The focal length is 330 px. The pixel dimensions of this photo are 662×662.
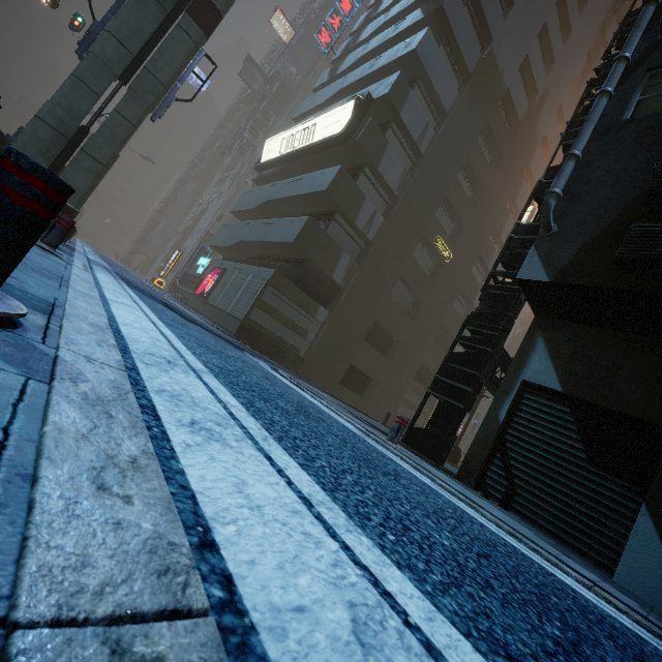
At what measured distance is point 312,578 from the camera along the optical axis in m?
0.85

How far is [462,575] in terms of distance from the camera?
152cm

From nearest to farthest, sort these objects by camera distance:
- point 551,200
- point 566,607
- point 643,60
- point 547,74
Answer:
1. point 566,607
2. point 551,200
3. point 643,60
4. point 547,74

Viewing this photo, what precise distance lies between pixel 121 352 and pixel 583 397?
7372 millimetres

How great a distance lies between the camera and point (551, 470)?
6043 mm

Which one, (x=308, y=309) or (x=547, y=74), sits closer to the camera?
(x=308, y=309)

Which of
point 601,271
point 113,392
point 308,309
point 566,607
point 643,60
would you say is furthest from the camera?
point 308,309

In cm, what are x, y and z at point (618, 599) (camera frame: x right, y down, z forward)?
(290, 271, 335)

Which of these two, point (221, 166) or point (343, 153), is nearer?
point (343, 153)

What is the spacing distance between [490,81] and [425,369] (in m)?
19.1

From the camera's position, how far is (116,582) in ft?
1.68

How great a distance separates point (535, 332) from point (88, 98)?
48.7 ft

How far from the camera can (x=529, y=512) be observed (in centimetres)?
596

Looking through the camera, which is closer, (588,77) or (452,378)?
(452,378)

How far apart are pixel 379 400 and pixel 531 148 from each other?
2238cm

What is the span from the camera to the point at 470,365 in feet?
25.8

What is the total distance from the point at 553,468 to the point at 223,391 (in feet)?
20.9

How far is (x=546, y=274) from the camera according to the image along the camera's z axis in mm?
6176

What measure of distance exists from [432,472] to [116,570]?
17.9 feet

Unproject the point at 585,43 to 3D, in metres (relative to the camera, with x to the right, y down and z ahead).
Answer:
(20.43, -22.99, 26.52)

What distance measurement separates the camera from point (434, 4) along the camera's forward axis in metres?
17.8

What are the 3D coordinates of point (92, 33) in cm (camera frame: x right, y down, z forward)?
(-763, -951, 1059)

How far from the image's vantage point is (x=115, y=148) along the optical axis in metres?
11.4
